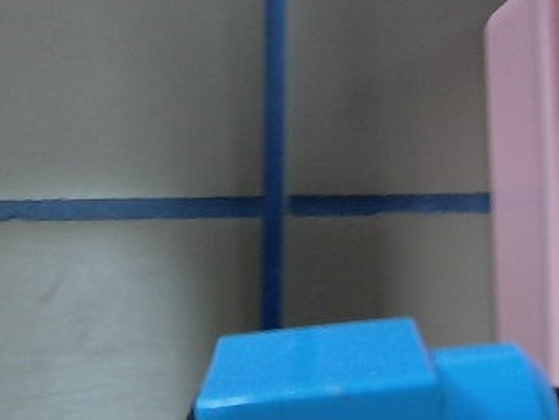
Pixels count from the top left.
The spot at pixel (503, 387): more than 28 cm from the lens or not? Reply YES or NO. NO
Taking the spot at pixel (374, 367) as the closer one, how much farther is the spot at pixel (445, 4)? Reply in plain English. About 24.9 cm further away.
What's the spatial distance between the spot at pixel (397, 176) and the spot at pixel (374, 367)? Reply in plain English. roughly 26.5 cm
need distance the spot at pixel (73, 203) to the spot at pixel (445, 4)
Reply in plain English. The distance is about 20.7 cm.
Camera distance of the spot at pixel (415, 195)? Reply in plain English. It's about 38.3 cm away.
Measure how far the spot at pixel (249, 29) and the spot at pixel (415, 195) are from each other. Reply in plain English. Close to 11.6 cm.
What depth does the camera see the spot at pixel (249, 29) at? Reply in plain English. It's roughly 37.3 cm from the lens.
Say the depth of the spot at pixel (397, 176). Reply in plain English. It's about 38.2 cm away.
